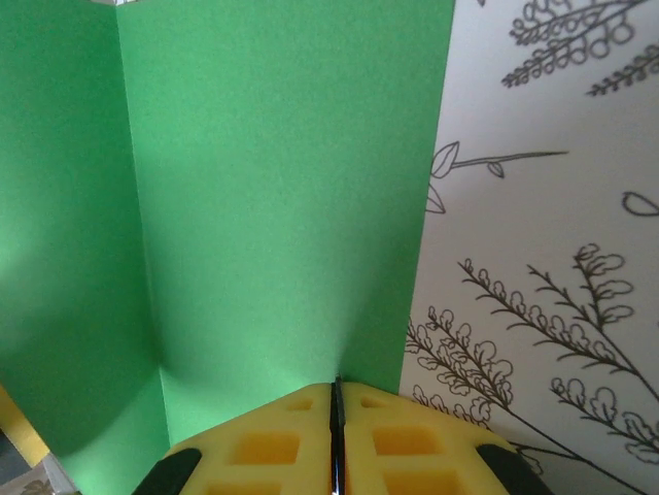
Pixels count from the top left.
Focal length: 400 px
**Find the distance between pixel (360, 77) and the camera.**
I'd estimate 65 mm.

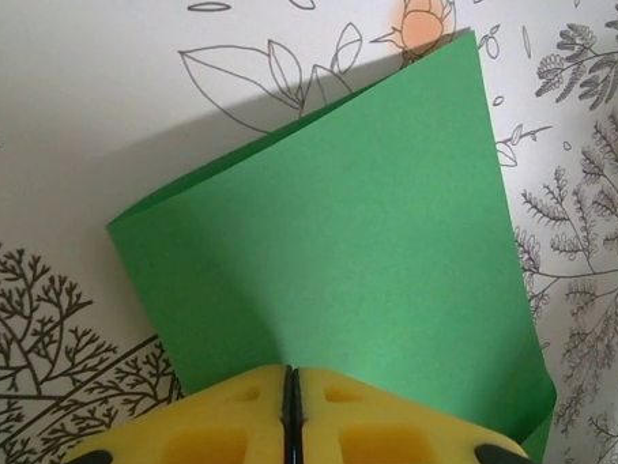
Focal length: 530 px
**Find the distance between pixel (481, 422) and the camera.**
I'd estimate 150 mm.

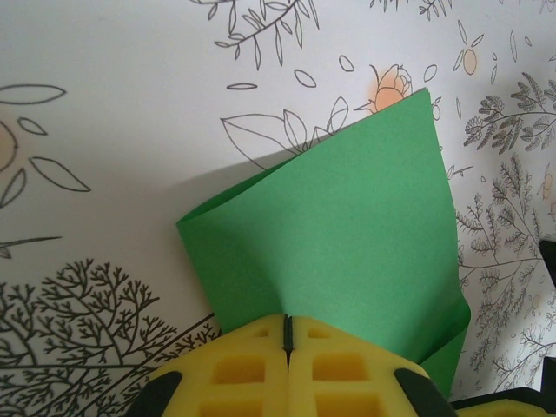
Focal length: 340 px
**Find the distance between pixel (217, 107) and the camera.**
I'd estimate 78 mm.

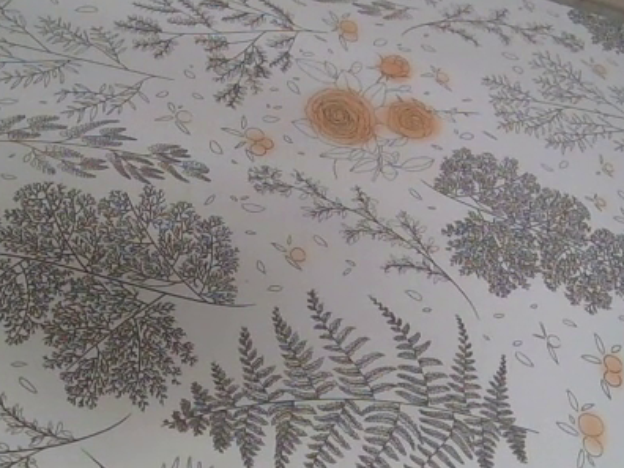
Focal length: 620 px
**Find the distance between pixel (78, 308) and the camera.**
I'd estimate 252 mm.

